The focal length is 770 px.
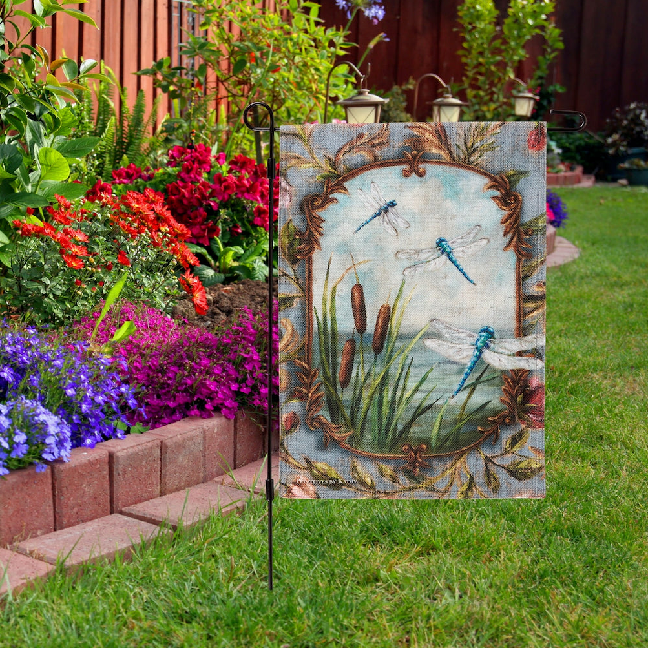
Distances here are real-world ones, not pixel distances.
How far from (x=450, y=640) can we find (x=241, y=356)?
1273 mm

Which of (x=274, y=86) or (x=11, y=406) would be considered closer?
(x=11, y=406)

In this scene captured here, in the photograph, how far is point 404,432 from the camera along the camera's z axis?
192cm

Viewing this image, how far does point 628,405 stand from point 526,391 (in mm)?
1297

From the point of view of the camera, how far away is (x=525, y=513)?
2201 millimetres

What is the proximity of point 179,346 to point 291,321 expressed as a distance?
2.78ft

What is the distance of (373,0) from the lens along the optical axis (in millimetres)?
7706

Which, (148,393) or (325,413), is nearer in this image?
(325,413)

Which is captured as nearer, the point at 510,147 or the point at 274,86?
the point at 510,147

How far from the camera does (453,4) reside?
34.9ft

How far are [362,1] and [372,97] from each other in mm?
1282

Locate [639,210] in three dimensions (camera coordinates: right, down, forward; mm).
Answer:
(3574, -1289, 8722)

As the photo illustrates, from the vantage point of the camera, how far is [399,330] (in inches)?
74.7

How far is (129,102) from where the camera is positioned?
505cm

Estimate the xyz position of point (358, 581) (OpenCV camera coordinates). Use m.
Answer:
(0.08, 0.62, 1.85)

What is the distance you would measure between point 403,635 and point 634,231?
653 cm

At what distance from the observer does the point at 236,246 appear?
4091 millimetres

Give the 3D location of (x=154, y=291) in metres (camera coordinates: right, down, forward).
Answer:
(-0.68, -0.13, 3.08)

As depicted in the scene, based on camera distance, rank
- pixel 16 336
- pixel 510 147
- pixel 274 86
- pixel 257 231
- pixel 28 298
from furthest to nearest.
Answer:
pixel 274 86
pixel 257 231
pixel 28 298
pixel 16 336
pixel 510 147

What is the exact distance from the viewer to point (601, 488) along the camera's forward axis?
232 centimetres

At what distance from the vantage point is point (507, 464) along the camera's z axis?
1934 millimetres

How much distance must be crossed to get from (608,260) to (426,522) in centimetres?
452

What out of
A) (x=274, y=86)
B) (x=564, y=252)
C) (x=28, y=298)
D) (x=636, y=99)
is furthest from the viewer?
(x=636, y=99)
